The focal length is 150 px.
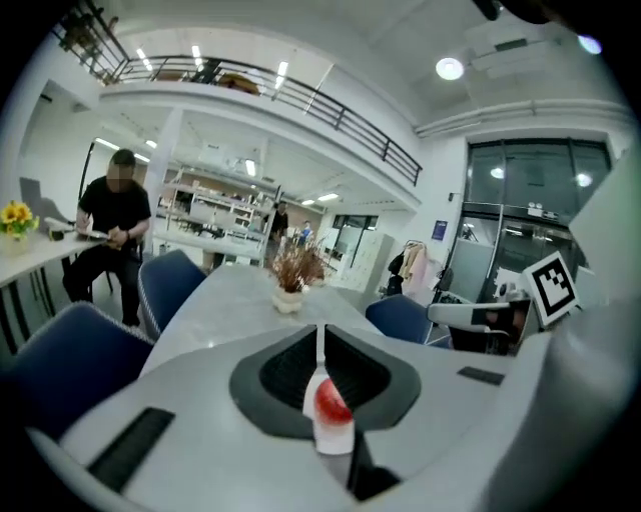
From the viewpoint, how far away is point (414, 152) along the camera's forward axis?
3.242 m

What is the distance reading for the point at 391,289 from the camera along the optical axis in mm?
3129

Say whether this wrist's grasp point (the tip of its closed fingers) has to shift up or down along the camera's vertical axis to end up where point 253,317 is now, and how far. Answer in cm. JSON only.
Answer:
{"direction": "down", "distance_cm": 14.3}

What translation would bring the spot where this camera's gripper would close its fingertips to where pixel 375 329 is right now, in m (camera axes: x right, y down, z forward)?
(0.214, 0.252, 0.439)

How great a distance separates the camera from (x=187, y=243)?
2051 millimetres

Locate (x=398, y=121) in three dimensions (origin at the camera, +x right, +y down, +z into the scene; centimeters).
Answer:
(200.8, -338.3, 288.4)

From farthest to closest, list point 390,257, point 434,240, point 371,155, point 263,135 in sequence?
1. point 390,257
2. point 434,240
3. point 371,155
4. point 263,135

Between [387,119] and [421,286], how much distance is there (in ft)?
13.068

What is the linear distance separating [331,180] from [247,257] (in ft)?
9.654

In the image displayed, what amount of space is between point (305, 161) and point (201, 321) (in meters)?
3.691

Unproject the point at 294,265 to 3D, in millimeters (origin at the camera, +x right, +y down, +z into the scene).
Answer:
(-78, 39, 477)

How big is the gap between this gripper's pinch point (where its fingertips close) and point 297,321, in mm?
412

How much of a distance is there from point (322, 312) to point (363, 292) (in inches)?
144.12

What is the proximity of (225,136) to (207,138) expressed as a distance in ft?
1.968

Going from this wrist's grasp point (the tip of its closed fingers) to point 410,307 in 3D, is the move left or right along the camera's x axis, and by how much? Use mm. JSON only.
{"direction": "right", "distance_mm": 501}

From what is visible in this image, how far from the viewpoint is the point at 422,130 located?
297.3cm

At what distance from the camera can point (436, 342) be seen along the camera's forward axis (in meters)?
0.499

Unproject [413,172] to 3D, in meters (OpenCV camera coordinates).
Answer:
(2.447, -2.122, 3.326)

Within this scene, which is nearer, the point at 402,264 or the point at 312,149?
the point at 312,149

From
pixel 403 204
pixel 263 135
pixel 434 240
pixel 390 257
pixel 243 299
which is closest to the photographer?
pixel 243 299

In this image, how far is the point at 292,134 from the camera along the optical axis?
6.654 ft

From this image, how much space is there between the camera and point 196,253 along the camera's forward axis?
2871 mm

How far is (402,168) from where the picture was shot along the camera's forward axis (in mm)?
3177

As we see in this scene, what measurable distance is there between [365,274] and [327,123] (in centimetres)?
365.5

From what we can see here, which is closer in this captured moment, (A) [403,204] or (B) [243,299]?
(B) [243,299]

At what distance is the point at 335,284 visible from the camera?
4205mm

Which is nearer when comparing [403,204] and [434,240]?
[434,240]
